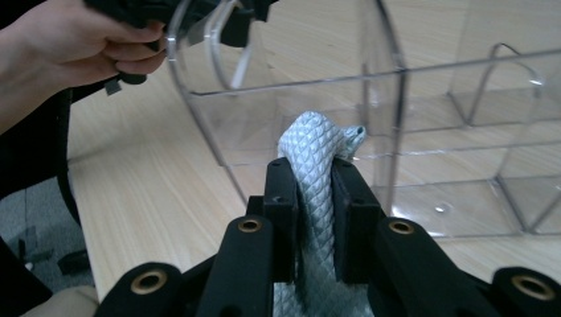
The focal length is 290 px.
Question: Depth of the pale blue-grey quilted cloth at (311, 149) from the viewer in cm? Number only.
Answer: 9.1

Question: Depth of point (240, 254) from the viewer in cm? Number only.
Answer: 5.8

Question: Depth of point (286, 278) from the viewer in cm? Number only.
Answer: 7.6

